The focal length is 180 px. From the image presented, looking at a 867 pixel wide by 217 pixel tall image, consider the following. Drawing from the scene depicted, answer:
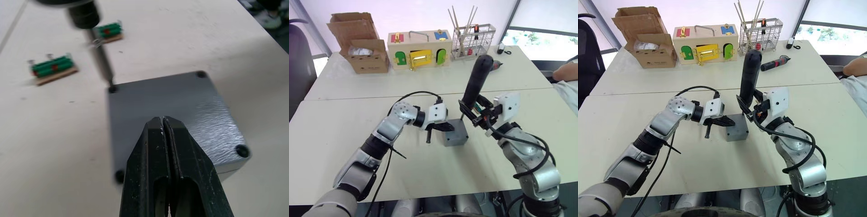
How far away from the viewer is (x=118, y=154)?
104mm

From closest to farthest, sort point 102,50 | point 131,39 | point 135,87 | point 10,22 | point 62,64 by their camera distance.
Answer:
1. point 102,50
2. point 135,87
3. point 62,64
4. point 131,39
5. point 10,22

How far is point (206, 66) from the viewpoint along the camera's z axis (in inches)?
8.96

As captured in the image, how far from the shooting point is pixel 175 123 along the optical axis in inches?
3.40

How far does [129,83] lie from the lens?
0.138 meters

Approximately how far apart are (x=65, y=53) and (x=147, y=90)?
0.183 m

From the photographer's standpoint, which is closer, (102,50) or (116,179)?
(116,179)

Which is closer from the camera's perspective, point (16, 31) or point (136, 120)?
point (136, 120)

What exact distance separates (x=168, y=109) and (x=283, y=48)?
227 millimetres

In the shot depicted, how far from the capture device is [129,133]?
11.3cm

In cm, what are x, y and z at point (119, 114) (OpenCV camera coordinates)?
(-1.8, 0.5, 12.2)

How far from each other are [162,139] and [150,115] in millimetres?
48

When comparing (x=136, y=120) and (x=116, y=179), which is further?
(x=136, y=120)

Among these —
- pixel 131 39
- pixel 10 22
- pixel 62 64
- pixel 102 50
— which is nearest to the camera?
pixel 102 50

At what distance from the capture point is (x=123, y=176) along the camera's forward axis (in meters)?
0.085

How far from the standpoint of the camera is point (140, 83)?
13.7 cm

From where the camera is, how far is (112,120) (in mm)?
120

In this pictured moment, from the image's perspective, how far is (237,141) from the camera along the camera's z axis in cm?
10.4

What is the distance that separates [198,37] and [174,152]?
244 millimetres

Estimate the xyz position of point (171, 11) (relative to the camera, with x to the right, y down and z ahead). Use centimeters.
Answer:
(4.6, -17.1, 31.3)

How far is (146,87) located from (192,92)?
0.034m

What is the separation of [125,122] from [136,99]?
0.020 m

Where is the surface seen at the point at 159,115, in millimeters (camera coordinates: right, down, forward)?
(9, 5, 119)
